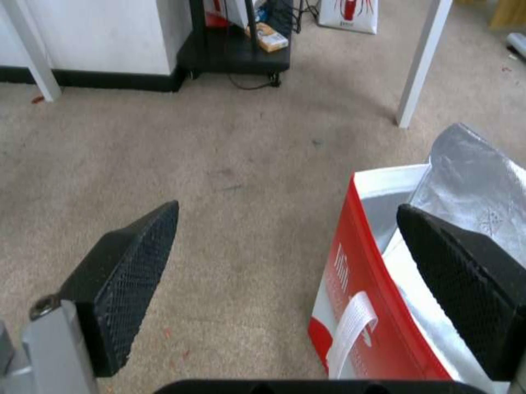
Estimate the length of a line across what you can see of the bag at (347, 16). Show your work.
Physical size ≈ 29.1 cm
Opposite edges: (318, 16), (377, 16)
Apparent size = 377 - 318 = 59 px
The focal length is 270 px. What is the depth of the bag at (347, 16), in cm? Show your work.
Distance from the camera = focal length × physical size / apparent size = 270 × 29.1 / 59 = 133.2 cm
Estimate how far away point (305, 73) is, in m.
1.086
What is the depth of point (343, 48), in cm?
123.5
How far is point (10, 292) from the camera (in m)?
0.524
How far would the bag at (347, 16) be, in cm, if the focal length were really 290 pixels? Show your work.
Distance from the camera = focal length × physical size / apparent size = 290 × 29.1 / 59 = 143.0 cm
